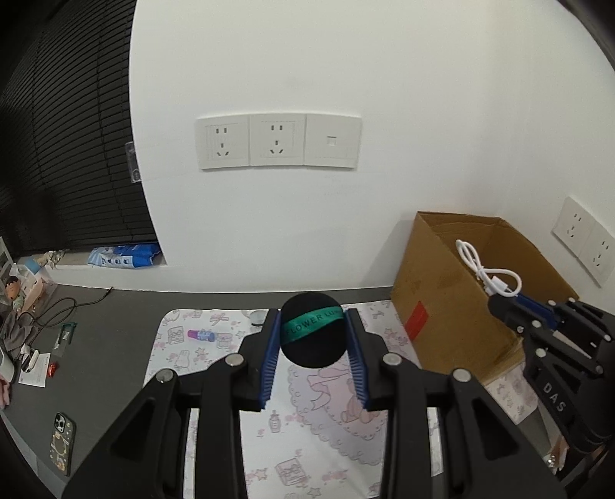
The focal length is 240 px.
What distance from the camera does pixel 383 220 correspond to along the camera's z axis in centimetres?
44.5

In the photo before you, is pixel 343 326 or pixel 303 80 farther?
pixel 303 80

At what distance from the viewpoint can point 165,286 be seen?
0.490 metres

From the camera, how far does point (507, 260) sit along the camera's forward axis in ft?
1.391

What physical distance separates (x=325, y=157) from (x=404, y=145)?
0.458ft

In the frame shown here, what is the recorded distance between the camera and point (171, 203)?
0.369 m

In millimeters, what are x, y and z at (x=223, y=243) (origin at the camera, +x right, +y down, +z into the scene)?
(-176, -20, 438)

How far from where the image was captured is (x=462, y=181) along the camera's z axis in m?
0.402

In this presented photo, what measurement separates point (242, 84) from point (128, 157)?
243 mm

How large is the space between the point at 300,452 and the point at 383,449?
12.9cm

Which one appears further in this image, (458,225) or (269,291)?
(269,291)

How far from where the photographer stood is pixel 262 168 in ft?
1.173

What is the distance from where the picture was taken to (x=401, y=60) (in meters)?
0.257

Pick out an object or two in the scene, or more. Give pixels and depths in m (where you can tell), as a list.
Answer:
- round black puff (311, 342): 0.109 m
- dark counter (108, 346)
- patterned mat (185, 353): 0.382 m

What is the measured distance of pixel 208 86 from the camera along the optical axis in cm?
26.0

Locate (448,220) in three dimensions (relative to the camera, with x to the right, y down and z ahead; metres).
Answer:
(0.280, -0.070, 0.428)

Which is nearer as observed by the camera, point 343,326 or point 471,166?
point 343,326

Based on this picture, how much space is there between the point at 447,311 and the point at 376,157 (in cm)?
27.7
